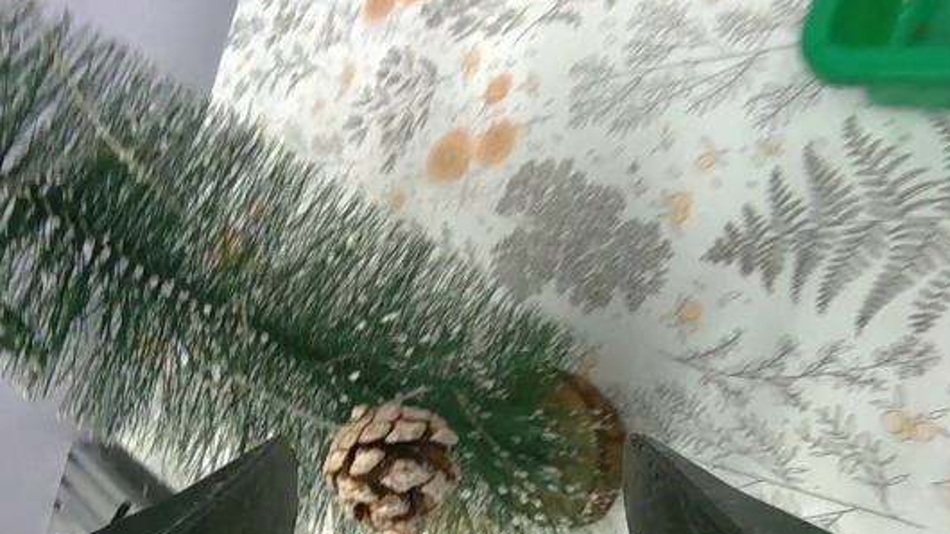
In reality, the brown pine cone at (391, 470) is 0.036 meters wide.
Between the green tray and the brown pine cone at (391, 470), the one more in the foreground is the brown pine cone.
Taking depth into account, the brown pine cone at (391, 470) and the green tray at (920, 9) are 0.310 meters apart.
